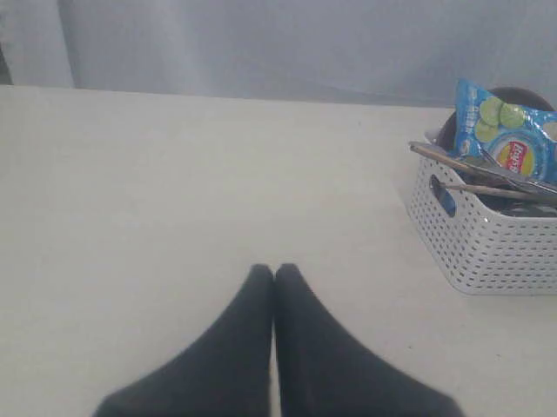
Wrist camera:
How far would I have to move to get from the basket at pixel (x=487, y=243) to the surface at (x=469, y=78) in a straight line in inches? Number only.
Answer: 19.4
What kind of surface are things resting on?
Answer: A plain, light-coloured flat surface
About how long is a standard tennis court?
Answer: A standard tennis court is about 23.8 metres (78 feet) long.
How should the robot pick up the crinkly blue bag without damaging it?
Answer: Pinch it gently near an edge and lift slowly so that the contents aren't crushed.
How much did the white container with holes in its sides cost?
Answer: The photo doesn't show a price, so I can't tell what it cost.
